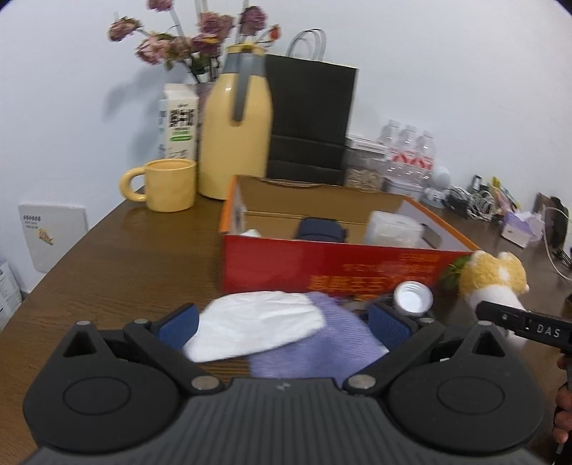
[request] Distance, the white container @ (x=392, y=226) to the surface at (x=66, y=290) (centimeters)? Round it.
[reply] 38
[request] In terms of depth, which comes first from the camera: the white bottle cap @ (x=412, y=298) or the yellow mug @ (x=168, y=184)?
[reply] white bottle cap
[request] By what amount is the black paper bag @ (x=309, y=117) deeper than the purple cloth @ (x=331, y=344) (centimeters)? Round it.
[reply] 39
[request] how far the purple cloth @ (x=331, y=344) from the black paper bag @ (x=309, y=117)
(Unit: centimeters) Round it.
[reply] 54
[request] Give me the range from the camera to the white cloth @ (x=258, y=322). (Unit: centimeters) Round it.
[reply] 21
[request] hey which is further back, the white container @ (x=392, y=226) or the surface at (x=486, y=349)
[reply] white container @ (x=392, y=226)
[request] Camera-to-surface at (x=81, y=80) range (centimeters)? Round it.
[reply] 55
